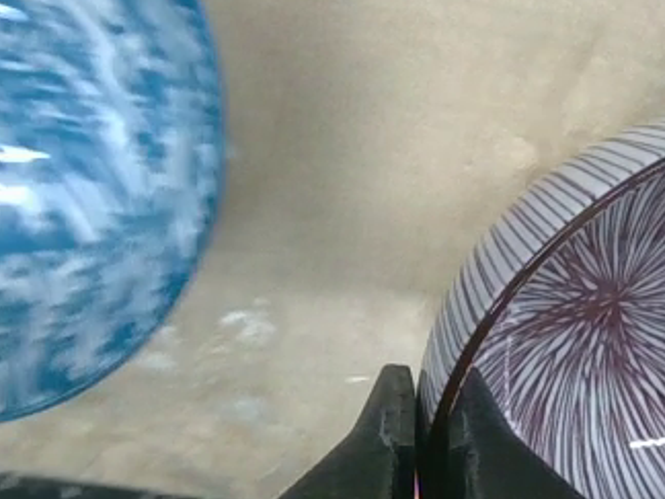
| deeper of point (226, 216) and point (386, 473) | Point (226, 216) |
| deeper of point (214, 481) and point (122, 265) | Point (214, 481) |
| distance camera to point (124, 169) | 18.5 centimeters |
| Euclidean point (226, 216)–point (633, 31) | 10.7 centimeters |
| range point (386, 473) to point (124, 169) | 11.4 centimeters |
